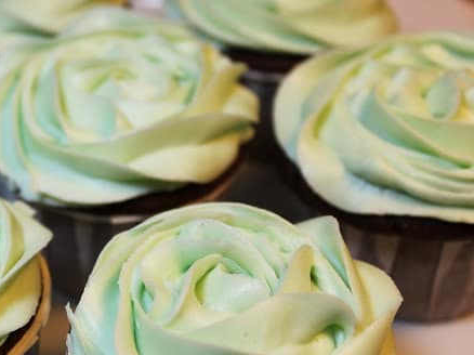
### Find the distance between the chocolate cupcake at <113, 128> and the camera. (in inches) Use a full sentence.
The chocolate cupcake at <113, 128> has a depth from the camera of 11.5 inches.

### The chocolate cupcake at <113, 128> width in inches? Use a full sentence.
The chocolate cupcake at <113, 128> is roughly 2.6 inches across.

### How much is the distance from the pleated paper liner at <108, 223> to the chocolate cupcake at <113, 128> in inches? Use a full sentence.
Measured point to point, the pleated paper liner at <108, 223> and the chocolate cupcake at <113, 128> are 0.9 inches apart.

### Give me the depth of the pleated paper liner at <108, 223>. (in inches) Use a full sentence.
The range from the camera to the pleated paper liner at <108, 223> is 11.4 inches.

